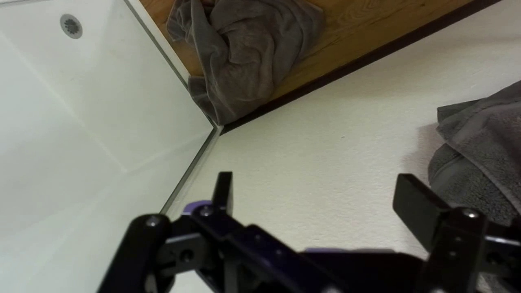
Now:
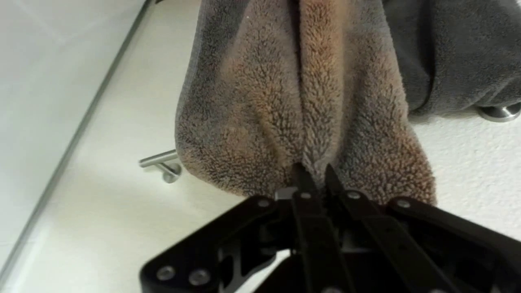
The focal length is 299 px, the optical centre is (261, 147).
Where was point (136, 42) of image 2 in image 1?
[196, 174]
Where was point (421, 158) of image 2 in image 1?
moved
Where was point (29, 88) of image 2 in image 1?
[79, 225]
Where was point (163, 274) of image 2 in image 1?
on the gripper
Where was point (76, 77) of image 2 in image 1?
[131, 212]
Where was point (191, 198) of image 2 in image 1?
out of view
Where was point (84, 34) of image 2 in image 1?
[147, 166]
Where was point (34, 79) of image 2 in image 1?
[87, 215]
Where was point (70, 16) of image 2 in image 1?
[137, 150]
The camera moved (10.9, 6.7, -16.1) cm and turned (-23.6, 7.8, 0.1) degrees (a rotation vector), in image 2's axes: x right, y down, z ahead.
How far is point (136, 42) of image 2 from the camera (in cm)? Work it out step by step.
Same point in image 1: (196, 174)
Lens distortion: small
Without the rotation = (196, 174) rotated by (23.6, -7.8, -0.1) degrees = (147, 46)
Shift in x = 147 - 136 = 11 px
Pixels from centre = 147 - 261 = -114 px
Depth = (focal length * move right - pixels from centre * move ahead) / shift = (299 * 10.9 - (-114) * (-16.1)) / 11 = (3259.1 - 1835.4) / 11 = 1423.7 / 11 = 129.4 cm
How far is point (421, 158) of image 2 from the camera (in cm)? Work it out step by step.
Same point in image 1: it moved, so can't triangulate
Estimated depth ≈ 15.8 cm
